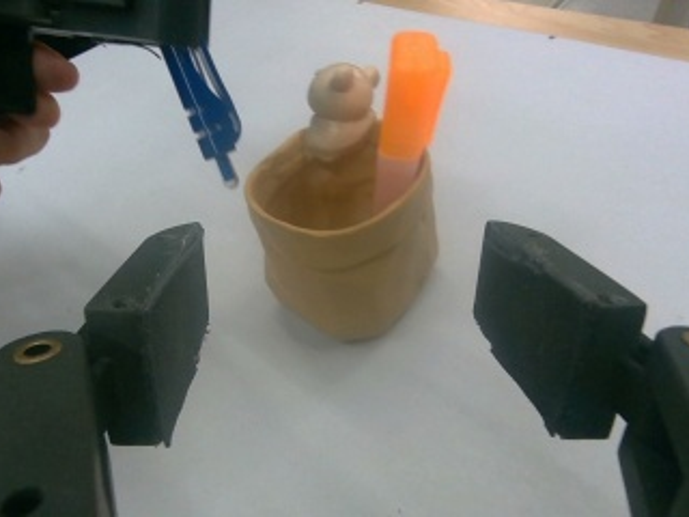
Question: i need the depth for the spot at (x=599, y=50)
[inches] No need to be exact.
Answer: 15 inches

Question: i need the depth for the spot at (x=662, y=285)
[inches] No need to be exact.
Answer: 9 inches

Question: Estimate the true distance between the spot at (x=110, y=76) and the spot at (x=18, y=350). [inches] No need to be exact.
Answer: 18 inches

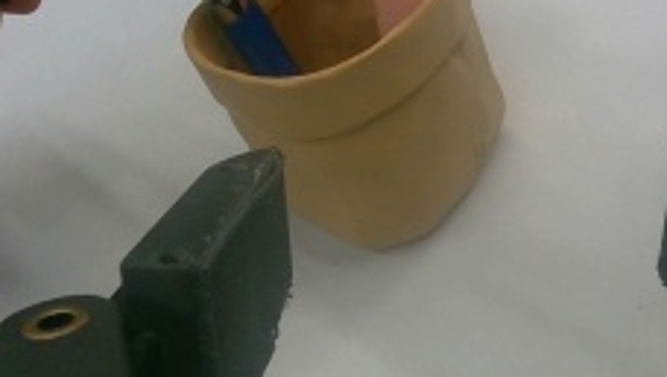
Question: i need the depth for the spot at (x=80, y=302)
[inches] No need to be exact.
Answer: 3 inches

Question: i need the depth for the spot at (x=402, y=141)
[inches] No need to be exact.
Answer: 7 inches

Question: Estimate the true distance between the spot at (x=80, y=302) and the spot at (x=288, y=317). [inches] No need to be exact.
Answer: 5 inches

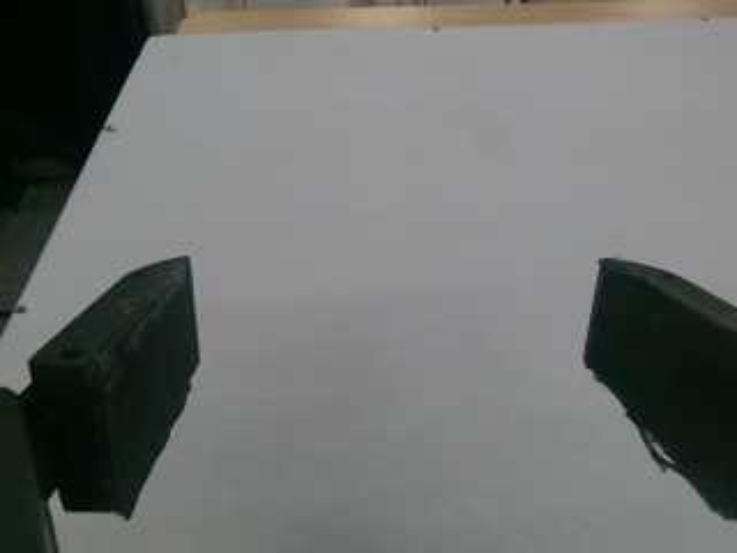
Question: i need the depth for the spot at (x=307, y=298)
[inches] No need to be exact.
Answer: 7 inches

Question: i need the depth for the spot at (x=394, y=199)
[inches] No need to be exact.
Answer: 9 inches

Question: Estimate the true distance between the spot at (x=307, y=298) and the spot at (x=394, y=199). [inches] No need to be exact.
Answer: 3 inches

